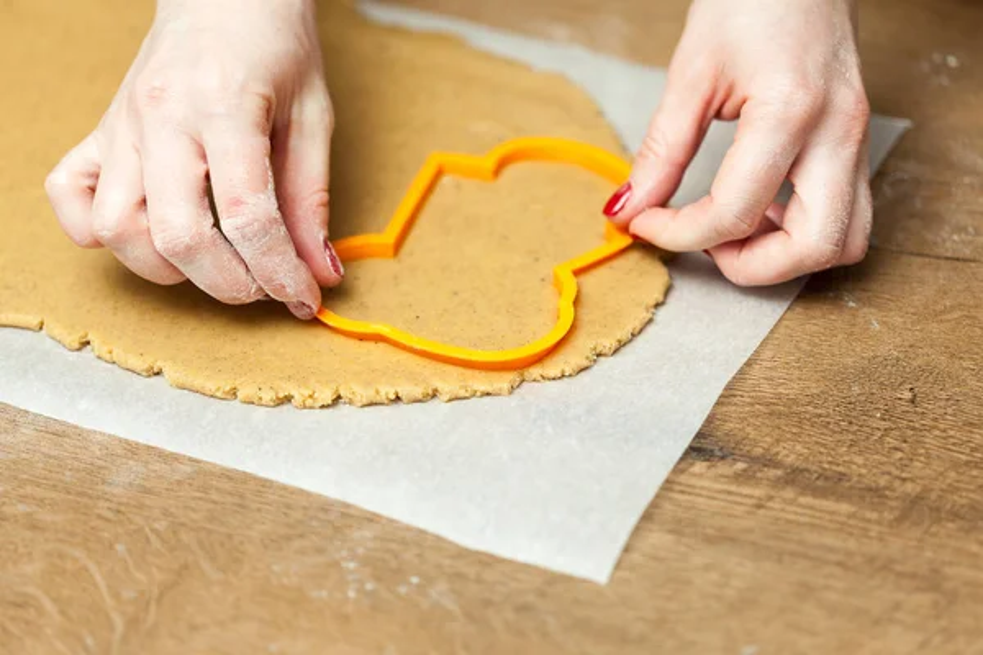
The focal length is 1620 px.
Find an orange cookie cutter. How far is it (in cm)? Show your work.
Location: (485, 174)
Endpoints: (348, 334), (620, 158)
Size in pixels = √((620 - 348)² + (334 - 158)²) = 324 px
True size ≈ 10.5 cm
Distance from the camera = focal length · true size / size in pixels = 1620 · 10.5 / 324 = 52.5 cm
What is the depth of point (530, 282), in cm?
51.1
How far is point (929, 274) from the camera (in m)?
0.522
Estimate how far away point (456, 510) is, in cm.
44.4
